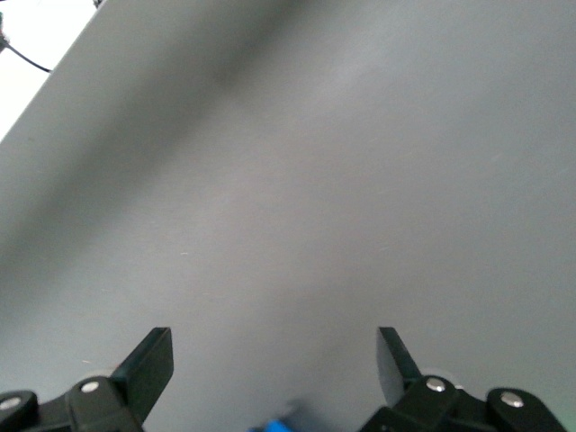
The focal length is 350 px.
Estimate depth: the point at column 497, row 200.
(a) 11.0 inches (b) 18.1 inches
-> (b) 18.1 inches
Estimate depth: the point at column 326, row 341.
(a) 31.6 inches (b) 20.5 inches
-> (b) 20.5 inches
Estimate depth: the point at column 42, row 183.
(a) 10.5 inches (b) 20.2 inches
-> (b) 20.2 inches
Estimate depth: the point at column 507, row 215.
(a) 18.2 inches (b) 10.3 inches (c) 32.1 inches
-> (a) 18.2 inches
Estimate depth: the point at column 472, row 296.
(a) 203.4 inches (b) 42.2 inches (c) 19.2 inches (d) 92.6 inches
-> (c) 19.2 inches
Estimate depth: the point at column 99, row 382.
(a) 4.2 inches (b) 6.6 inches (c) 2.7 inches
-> (a) 4.2 inches
